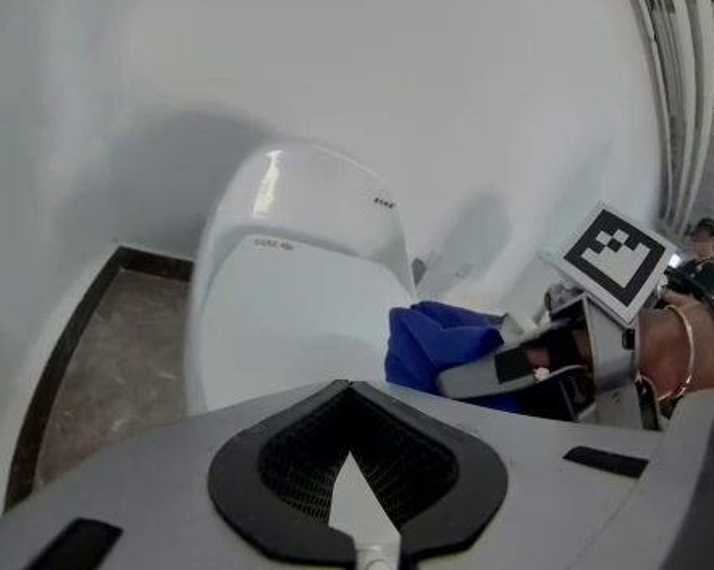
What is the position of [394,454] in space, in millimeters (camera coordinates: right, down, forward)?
(14, 62, 80)

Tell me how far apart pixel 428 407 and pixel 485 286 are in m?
1.55

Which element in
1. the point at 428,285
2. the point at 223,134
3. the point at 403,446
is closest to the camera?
the point at 403,446

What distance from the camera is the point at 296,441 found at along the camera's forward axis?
0.242ft

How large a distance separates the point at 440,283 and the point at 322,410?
49.93 inches

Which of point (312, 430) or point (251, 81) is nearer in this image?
point (312, 430)

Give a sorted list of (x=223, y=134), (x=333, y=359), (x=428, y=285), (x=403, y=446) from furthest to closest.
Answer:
(x=428, y=285) → (x=223, y=134) → (x=333, y=359) → (x=403, y=446)

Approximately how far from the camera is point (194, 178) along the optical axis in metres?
0.60

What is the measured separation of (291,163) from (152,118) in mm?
501

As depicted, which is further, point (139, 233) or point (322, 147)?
point (139, 233)

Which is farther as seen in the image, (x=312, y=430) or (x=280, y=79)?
(x=280, y=79)

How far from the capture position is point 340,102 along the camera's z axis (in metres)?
0.59

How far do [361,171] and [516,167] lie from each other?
905 mm

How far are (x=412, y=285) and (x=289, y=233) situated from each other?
0.912 ft

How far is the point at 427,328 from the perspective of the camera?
0.637ft

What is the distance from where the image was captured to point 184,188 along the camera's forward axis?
60.5cm

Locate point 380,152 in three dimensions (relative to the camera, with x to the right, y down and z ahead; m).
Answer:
(0.081, -0.434, 0.732)

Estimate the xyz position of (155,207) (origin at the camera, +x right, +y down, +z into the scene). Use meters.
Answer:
(-0.633, -0.234, 0.605)

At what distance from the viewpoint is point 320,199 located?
452 mm

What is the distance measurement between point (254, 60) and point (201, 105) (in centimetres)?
18.9

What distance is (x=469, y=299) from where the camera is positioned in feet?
4.79

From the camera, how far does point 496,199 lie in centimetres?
101.5

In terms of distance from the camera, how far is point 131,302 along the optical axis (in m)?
0.61
